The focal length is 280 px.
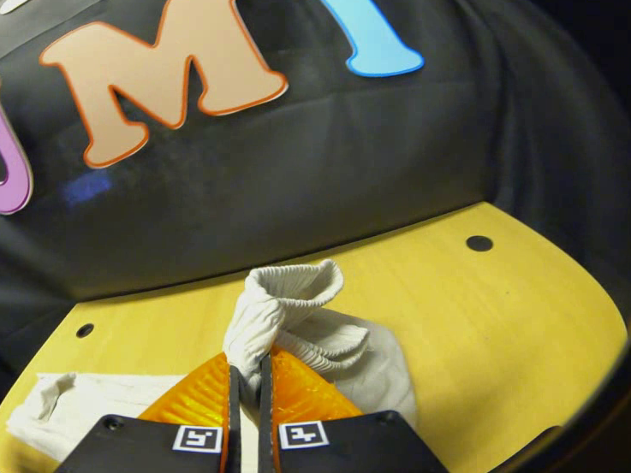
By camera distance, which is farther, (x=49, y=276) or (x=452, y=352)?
(x=49, y=276)

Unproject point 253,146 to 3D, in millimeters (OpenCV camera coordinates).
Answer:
(-93, -164, 410)

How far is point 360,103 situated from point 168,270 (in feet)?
1.746

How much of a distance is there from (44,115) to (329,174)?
52.4 centimetres

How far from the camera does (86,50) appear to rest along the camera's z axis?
202mm

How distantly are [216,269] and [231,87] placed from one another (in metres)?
0.409

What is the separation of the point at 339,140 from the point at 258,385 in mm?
437

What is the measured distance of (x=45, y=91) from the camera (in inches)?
8.21

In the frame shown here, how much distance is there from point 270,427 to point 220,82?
0.432 metres

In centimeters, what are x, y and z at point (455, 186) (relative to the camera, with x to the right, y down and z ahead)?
(34.7, -12.9, 59.4)

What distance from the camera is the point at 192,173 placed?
0.407 m

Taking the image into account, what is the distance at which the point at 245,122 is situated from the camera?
0.380 metres

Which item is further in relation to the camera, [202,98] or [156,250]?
[156,250]

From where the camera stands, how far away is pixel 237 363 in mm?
108

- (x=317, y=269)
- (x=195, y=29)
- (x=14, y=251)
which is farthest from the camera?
(x=14, y=251)

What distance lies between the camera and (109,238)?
430 mm

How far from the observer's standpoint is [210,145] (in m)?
0.387

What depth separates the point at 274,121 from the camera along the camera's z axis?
393 millimetres

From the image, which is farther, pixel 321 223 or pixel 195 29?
pixel 321 223

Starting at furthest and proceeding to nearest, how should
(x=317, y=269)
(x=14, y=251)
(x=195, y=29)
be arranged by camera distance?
1. (x=14, y=251)
2. (x=195, y=29)
3. (x=317, y=269)

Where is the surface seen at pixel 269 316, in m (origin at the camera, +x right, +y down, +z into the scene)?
(-0.020, 0.043, 0.123)

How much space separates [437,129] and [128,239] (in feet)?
2.196

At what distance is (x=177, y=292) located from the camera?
54.8 centimetres
